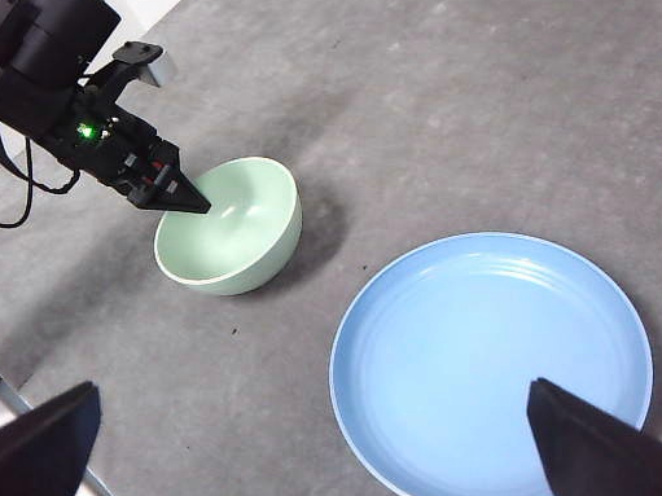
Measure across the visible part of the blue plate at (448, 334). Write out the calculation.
Physical span: about 19.7 cm
Edge pixels: (376, 476), (595, 266)
Span in pixels = sqrt((595 - 376)^2 + (476 - 266)^2) = 303 px
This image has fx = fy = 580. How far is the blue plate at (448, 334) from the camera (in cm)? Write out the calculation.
Distance from the camera = focal length * physical span / span in pixels = 580 * 19.7 / 303 = 37.7 cm
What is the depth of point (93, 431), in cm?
12.2
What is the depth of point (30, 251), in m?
0.645
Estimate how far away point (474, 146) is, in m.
0.515
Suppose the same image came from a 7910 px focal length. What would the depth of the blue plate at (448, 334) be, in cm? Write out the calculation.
Distance from the camera = focal length * physical span / span in pixels = 7910 * 19.7 / 303 = 514.3 cm
